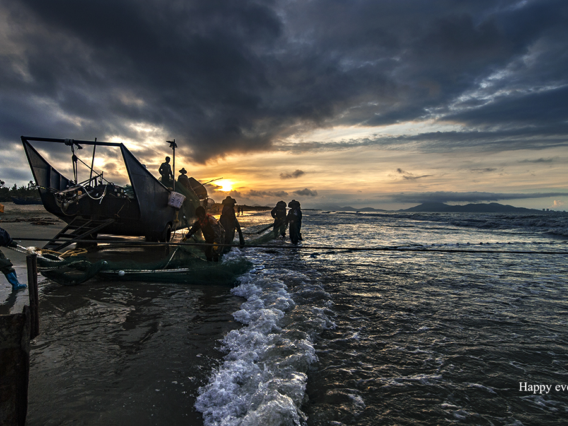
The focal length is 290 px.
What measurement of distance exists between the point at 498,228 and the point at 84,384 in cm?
3640

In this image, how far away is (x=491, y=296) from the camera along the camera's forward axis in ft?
19.4

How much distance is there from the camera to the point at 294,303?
5.41m

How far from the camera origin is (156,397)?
267 cm

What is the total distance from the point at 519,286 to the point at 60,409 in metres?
8.50

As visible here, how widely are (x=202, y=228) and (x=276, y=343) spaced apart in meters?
5.71

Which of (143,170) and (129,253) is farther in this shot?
(129,253)

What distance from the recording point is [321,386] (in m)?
2.91

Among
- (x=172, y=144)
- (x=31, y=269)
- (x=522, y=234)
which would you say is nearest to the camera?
(x=31, y=269)

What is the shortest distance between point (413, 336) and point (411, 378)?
112 centimetres

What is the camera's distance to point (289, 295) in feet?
19.4

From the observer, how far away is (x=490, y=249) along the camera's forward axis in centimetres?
1323

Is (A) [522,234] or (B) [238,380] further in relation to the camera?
(A) [522,234]

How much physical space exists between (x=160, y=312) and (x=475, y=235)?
23.9 m

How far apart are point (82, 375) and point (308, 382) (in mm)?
2308

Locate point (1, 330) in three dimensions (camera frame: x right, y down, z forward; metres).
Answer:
(-1.74, 0.73, 1.81)

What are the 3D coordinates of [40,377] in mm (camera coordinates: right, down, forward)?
(-2436, 1648, 2941)

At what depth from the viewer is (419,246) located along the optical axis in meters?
13.8

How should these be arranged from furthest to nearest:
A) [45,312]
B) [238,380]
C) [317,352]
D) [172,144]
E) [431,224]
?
1. [431,224]
2. [172,144]
3. [45,312]
4. [317,352]
5. [238,380]

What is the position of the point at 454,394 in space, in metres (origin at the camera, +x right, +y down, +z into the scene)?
(1.64, 1.74, 2.77)

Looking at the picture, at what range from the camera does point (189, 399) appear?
8.78 ft

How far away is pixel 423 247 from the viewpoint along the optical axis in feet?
43.7

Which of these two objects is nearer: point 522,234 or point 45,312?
point 45,312
